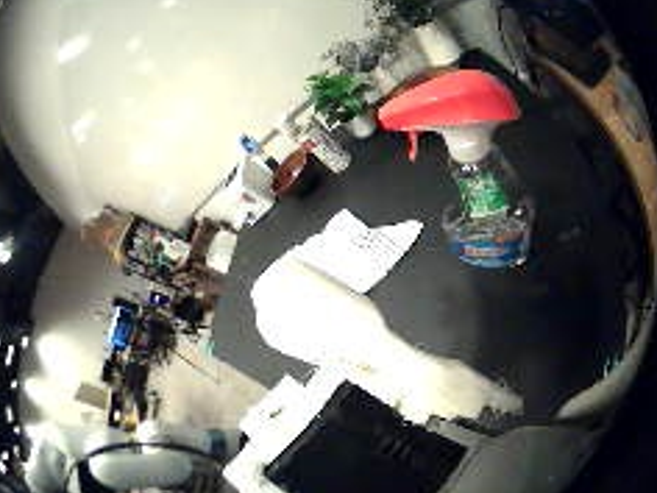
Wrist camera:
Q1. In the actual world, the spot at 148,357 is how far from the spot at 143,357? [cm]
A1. 13 centimetres.

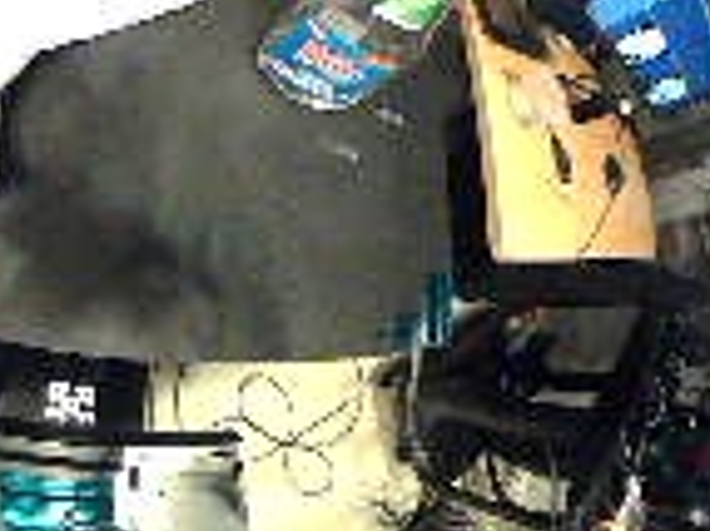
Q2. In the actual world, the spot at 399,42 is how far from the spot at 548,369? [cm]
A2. 188 centimetres.

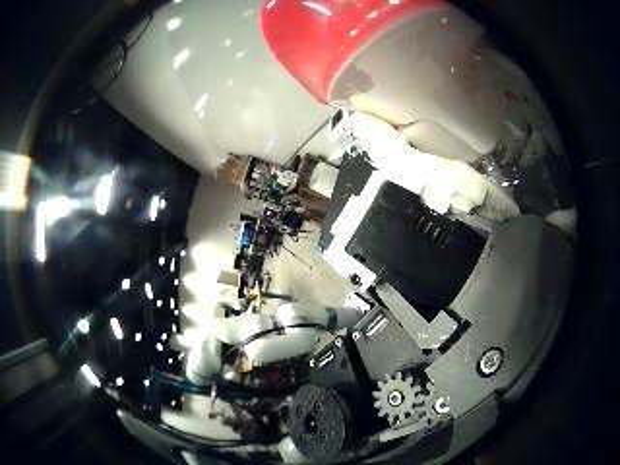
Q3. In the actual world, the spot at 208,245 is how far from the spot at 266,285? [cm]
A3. 301 centimetres.

